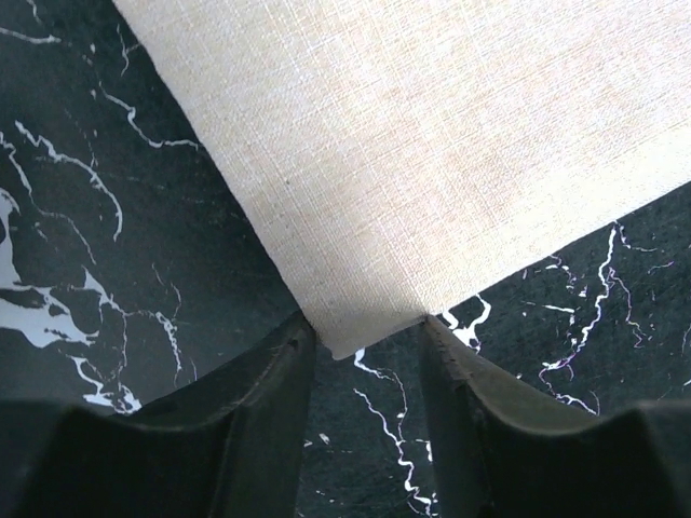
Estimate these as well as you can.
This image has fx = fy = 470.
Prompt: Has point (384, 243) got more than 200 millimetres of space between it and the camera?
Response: No.

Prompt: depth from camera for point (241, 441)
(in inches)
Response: 2.6 inches.

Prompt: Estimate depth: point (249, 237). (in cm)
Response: 15.9 centimetres.

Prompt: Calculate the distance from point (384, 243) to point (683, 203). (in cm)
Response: 14.7 centimetres.

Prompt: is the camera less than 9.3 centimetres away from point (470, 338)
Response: No.

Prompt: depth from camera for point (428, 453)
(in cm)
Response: 24.0 centimetres.

